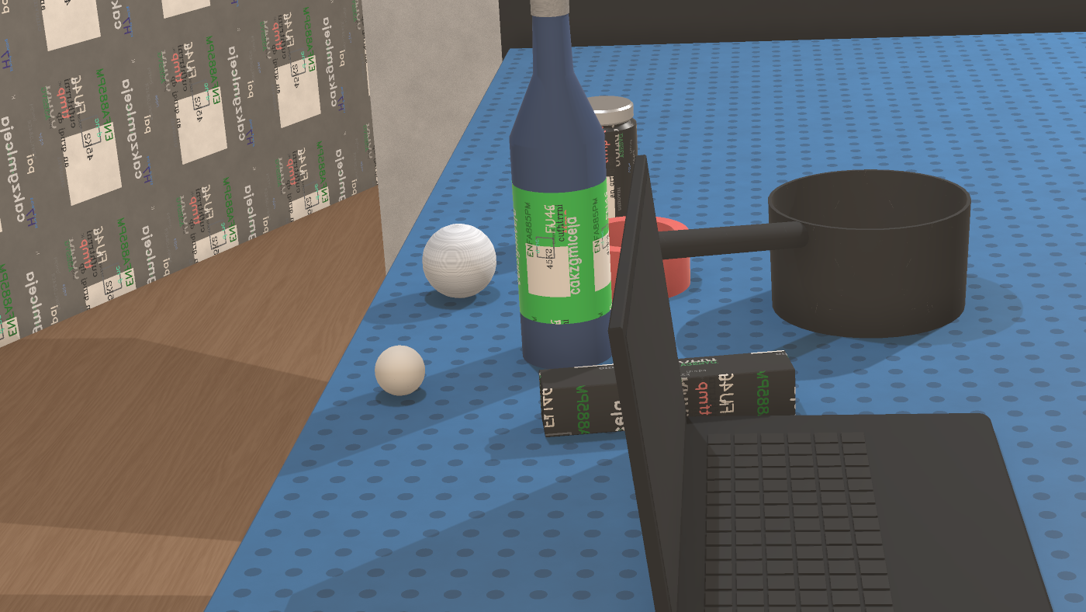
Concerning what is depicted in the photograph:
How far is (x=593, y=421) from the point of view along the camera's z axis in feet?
4.514

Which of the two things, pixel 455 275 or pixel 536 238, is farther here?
pixel 455 275

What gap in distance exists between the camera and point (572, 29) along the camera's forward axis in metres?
2.591

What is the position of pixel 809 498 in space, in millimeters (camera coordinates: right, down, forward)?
(178, 128, 1234)

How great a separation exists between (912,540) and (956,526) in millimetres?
35

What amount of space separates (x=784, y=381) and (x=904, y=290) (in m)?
0.190

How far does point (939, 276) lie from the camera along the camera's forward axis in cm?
152.1

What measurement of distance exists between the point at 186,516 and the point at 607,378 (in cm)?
211.3

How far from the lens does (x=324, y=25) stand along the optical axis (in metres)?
4.947

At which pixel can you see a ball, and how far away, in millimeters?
(459, 260), 1630 millimeters

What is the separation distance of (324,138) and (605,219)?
11.875 feet

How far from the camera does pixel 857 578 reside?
3.716ft

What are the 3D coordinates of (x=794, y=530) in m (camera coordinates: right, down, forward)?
(0.163, 0.145, 1.195)

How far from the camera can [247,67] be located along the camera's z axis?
186.10 inches

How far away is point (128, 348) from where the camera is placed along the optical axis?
163.38 inches

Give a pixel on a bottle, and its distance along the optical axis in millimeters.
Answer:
(560, 206), 1449 millimeters

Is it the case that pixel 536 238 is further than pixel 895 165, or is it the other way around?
pixel 895 165

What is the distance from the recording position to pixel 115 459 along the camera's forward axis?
3.595 m

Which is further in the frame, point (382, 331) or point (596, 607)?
point (382, 331)
